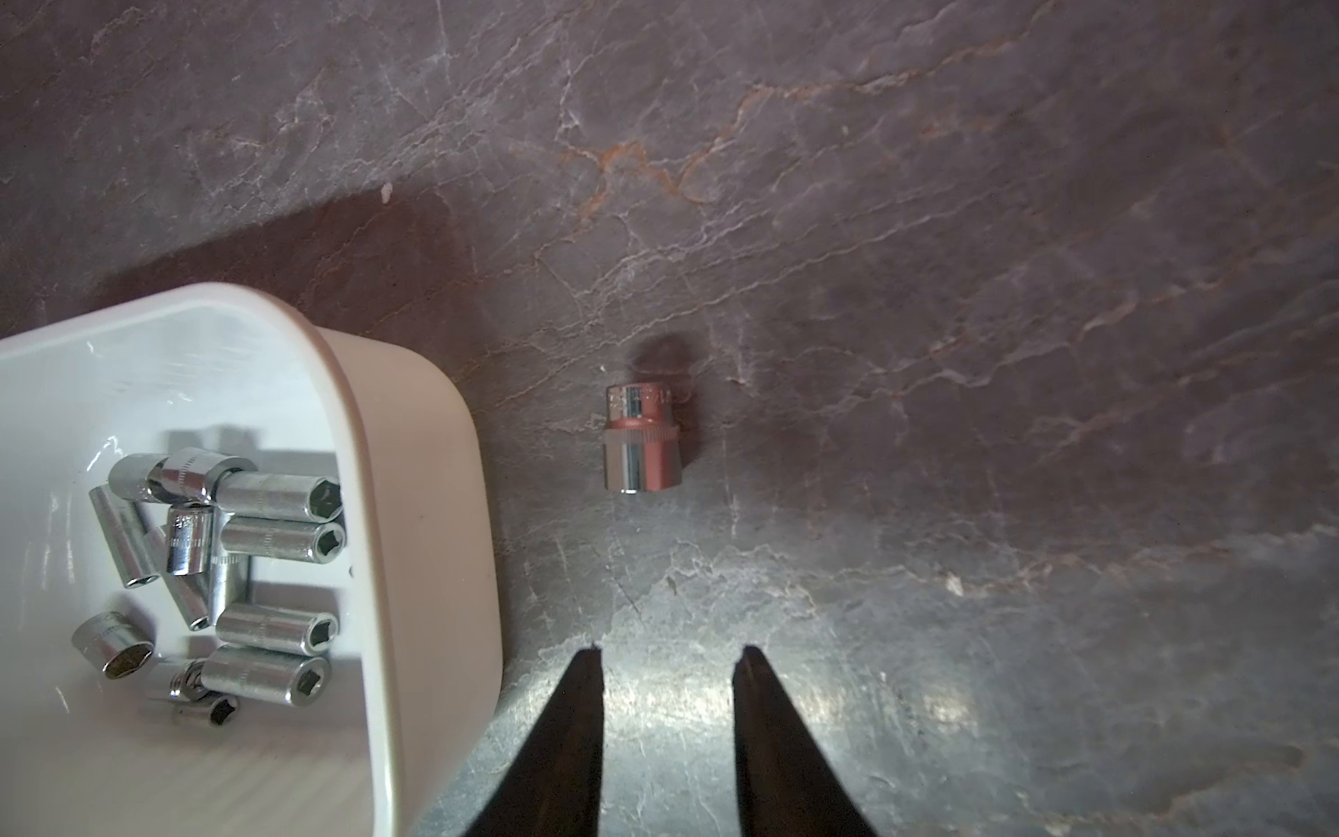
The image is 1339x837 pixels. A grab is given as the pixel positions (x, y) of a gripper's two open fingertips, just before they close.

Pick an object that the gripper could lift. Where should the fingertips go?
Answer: [[587, 435], [721, 433]]

